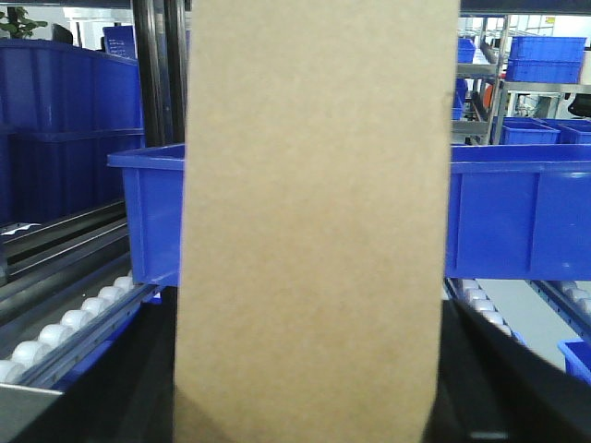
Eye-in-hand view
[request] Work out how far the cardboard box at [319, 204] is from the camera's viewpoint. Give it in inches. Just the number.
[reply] 3.1
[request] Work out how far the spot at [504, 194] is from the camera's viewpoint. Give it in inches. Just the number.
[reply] 23.6
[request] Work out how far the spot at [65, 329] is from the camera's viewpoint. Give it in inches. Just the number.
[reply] 19.6
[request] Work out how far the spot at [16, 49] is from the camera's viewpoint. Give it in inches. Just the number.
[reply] 30.9
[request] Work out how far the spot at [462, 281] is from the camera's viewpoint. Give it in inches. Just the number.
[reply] 26.2
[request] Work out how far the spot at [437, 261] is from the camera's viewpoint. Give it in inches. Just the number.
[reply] 3.1
